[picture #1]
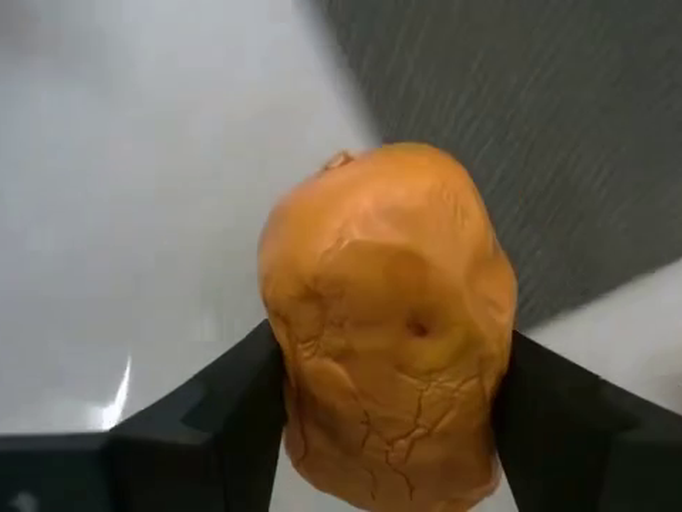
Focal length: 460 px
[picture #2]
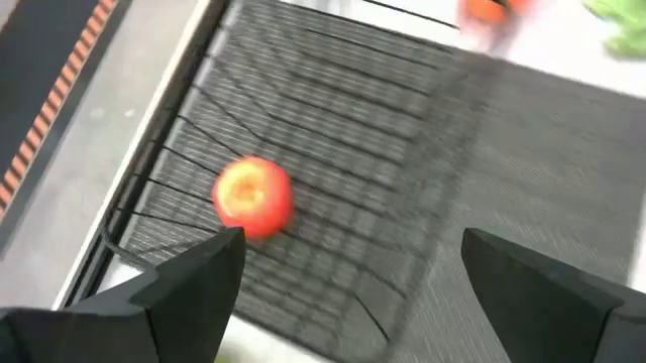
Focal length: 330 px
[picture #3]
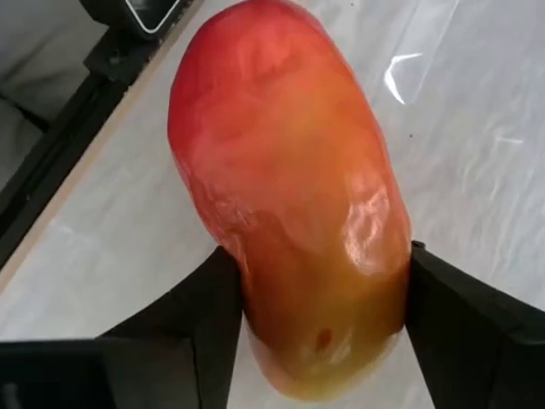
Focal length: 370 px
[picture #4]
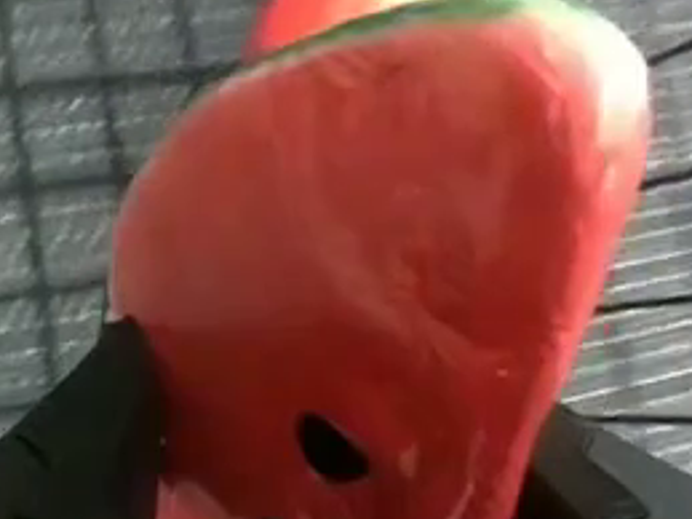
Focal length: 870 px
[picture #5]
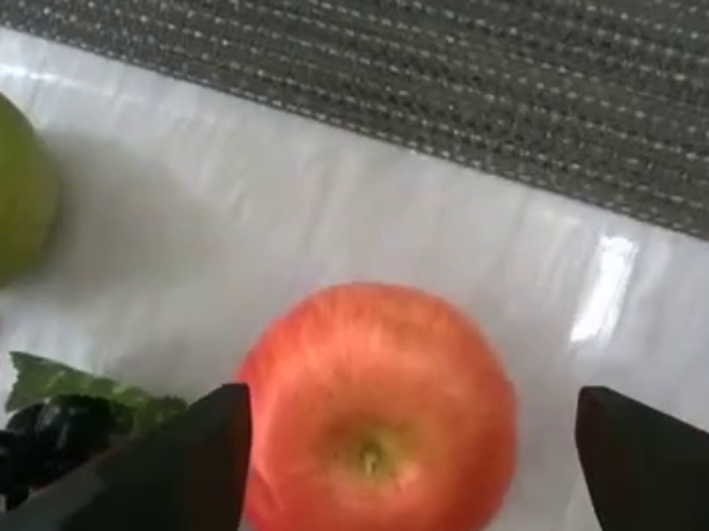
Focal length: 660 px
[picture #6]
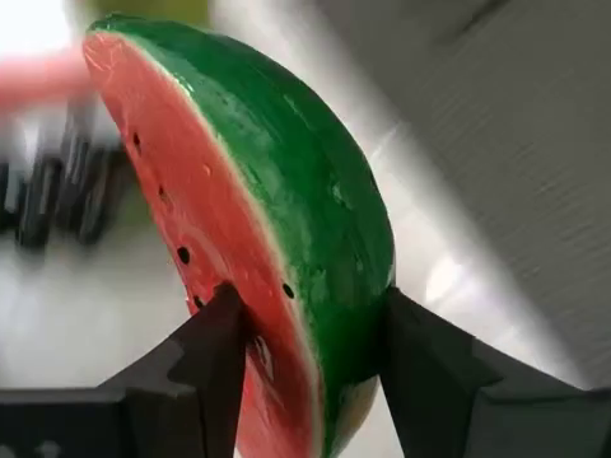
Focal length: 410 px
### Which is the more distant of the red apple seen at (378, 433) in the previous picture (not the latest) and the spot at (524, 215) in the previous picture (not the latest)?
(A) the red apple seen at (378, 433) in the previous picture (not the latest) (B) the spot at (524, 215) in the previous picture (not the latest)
B

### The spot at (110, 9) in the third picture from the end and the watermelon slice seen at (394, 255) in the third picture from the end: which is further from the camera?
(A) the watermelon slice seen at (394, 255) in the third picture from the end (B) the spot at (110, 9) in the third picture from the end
B

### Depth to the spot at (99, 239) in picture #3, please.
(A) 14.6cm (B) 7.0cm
A

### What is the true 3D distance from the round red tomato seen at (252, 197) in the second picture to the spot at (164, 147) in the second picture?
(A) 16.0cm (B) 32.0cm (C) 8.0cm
A

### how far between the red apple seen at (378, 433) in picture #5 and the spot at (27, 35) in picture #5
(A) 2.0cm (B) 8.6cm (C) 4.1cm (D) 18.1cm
D

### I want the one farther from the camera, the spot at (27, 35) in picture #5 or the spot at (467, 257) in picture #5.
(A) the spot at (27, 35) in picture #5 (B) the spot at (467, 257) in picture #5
A

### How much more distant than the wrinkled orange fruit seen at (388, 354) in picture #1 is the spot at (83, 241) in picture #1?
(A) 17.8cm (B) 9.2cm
B

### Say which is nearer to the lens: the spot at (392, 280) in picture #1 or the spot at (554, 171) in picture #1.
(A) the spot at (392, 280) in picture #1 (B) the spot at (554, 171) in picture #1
A

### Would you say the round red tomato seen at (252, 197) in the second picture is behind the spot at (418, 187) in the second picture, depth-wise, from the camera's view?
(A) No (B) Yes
A

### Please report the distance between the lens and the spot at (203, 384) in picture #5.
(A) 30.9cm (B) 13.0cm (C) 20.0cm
C

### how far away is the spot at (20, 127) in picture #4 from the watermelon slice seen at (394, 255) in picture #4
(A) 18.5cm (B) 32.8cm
A

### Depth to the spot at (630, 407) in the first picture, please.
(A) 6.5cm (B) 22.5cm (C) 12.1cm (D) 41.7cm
A

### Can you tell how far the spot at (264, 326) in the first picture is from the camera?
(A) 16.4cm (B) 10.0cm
B

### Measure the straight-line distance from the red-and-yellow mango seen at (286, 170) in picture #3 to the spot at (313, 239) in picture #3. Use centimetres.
1.7cm

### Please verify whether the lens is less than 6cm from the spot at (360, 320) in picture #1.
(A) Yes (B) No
B

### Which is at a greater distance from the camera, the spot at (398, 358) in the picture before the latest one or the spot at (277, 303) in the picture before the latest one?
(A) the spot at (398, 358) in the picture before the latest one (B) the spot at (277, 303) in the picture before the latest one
B

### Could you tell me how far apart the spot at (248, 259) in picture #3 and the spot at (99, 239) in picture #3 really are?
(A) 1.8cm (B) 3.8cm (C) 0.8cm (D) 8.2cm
D

